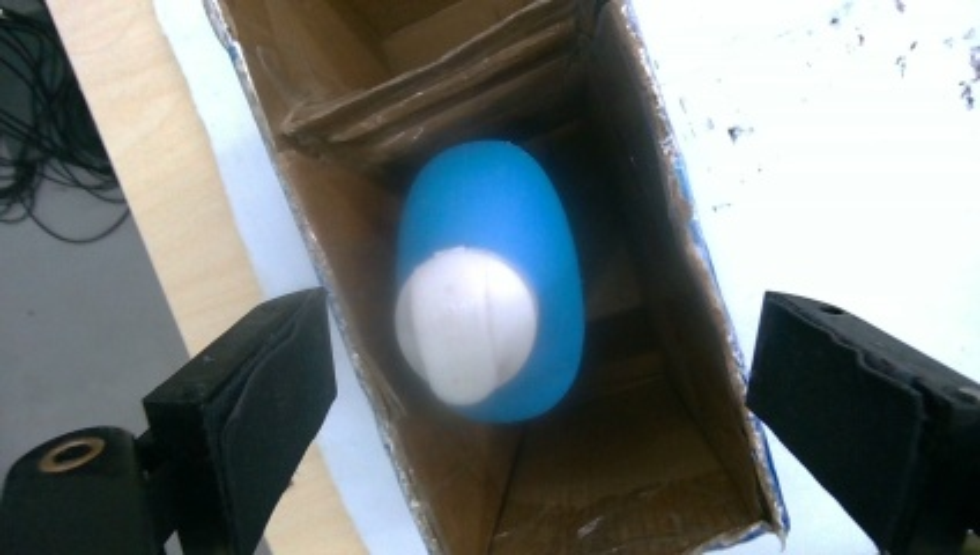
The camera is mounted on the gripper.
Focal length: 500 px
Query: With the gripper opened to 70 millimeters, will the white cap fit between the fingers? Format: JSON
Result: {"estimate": true}
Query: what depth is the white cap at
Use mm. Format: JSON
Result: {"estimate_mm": 106}
